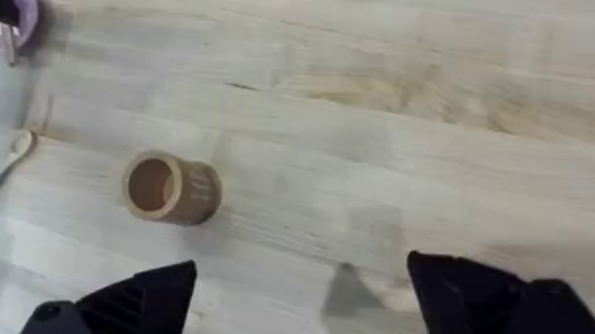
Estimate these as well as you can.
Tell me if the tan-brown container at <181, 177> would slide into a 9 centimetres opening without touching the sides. Yep.
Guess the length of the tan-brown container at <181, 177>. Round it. Best guess, 8 centimetres.
